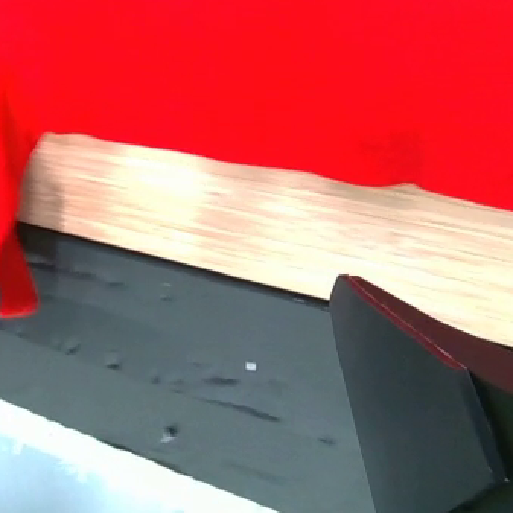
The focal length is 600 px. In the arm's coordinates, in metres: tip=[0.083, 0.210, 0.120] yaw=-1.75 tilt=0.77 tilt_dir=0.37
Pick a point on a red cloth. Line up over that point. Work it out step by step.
Red cloth: at (434, 22)
Going straight down, the gripper lands at: (284, 208)
Offset right in the picture ≈ 0.050 m
Offset up in the picture ≈ 0.072 m
Picture right, in the arm's axes = (cos(yaw), sin(yaw)) = (cos(-1.75), sin(-1.75)) = (-0.178, -0.984)
Picture up, in the arm's axes = (-sin(yaw), cos(yaw)) = (0.984, -0.178)
Move = offset right × picture right + offset up × picture up = 0.050 × (-0.178, -0.984) + 0.072 × (0.984, -0.178) = (0.062, -0.062) m
Target = tip + move = (0.083, 0.210) + (0.062, -0.062) = (0.145, 0.148) m
Length of the move = √(0.062² + (-0.062)²) = 0.088 m
Lined up before moving (within 0.02 m)? 0.088 ≥ 0.02, so no
